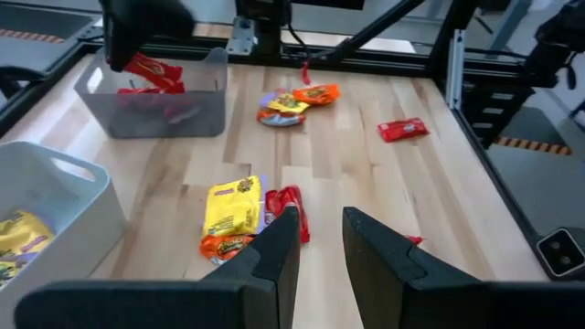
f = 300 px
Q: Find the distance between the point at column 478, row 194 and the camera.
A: 16.7 inches
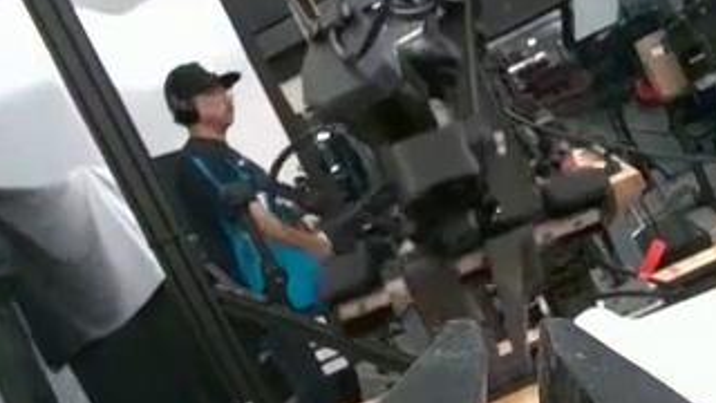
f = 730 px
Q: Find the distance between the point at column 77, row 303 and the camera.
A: 130.4 inches
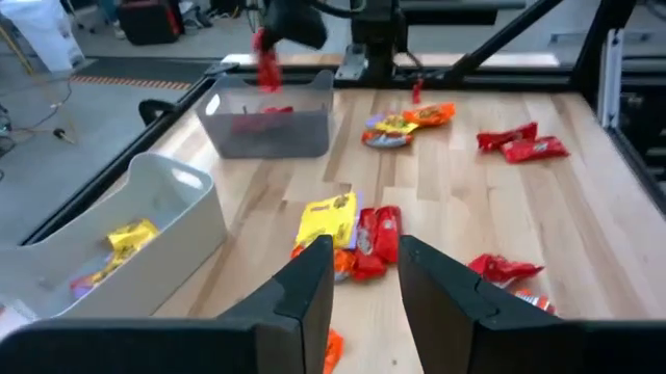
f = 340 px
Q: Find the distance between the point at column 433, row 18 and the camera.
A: 35.1 inches
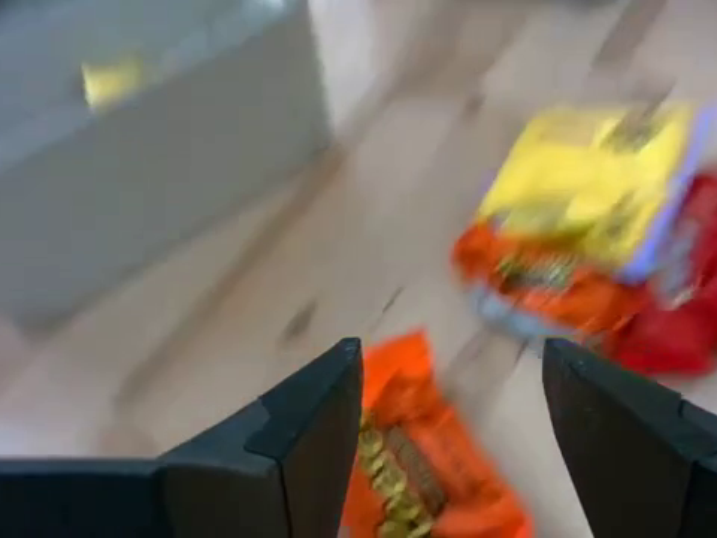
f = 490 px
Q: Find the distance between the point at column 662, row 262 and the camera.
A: 6.4 inches
